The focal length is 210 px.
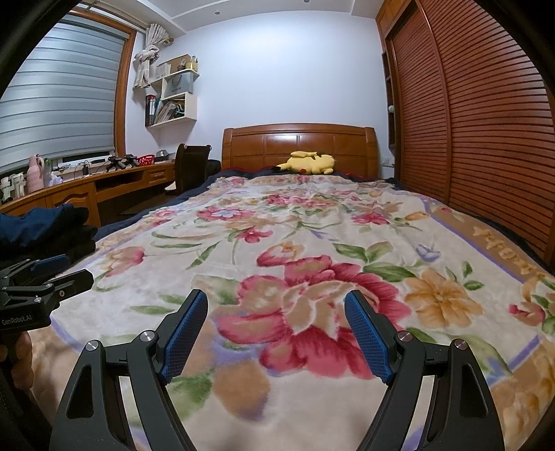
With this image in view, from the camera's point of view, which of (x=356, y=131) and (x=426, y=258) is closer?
(x=426, y=258)

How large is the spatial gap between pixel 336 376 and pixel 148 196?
179.0 centimetres

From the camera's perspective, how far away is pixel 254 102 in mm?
1735

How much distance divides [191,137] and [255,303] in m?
2.194

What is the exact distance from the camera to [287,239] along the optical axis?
0.402 metres

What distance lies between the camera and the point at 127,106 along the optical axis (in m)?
1.432

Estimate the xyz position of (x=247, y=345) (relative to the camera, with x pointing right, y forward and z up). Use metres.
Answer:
(-0.023, 0.167, -0.091)

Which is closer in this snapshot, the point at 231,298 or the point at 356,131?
the point at 231,298

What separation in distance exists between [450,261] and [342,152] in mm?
1653

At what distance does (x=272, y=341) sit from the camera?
6.68 inches

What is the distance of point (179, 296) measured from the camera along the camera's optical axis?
0.800 ft

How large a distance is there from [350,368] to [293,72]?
6.894ft

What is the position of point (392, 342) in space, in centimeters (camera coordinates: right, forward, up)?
(4.5, 6.9, -4.1)

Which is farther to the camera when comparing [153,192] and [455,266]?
[153,192]

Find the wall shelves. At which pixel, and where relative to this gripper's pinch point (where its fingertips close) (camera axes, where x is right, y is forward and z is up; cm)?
(173, 94), offset (-99.7, 154.7, 142.6)

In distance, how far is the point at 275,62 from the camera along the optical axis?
5.117 feet

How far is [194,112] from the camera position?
71.46 inches

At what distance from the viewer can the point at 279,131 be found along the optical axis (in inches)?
69.88
